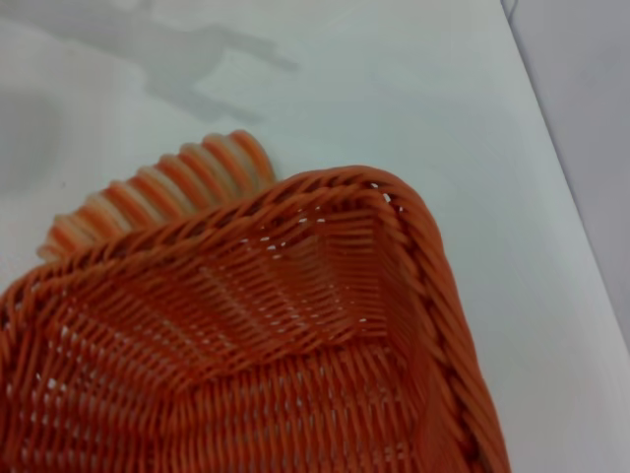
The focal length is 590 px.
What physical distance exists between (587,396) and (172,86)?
1.120 feet

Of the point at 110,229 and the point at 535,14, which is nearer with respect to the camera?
the point at 110,229

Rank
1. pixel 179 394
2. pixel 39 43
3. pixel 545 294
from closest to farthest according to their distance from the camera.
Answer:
pixel 179 394 < pixel 545 294 < pixel 39 43

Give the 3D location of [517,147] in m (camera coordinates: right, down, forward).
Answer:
(0.148, -0.068, 0.453)

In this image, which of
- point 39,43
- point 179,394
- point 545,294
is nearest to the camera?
point 179,394

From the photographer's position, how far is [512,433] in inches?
12.86

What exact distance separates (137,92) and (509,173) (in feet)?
0.90

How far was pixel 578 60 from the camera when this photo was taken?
0.43 m

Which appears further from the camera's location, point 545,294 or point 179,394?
point 545,294

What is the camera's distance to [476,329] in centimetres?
35.9

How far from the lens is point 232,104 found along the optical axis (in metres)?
0.44

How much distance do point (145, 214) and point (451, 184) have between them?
0.697ft

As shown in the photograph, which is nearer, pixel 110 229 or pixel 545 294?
pixel 110 229

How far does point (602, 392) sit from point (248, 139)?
25.7cm

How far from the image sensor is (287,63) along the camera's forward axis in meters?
0.47

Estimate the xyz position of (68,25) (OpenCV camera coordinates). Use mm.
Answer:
(-192, -161, 456)

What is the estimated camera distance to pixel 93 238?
31.8 centimetres

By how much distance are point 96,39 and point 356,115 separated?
203mm

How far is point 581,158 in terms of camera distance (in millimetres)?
423

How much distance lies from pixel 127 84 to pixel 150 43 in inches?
1.81

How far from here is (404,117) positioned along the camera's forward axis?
1.491 feet

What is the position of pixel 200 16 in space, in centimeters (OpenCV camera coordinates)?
(-9.7, -17.8, 48.2)

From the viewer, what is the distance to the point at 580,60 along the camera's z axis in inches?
16.88
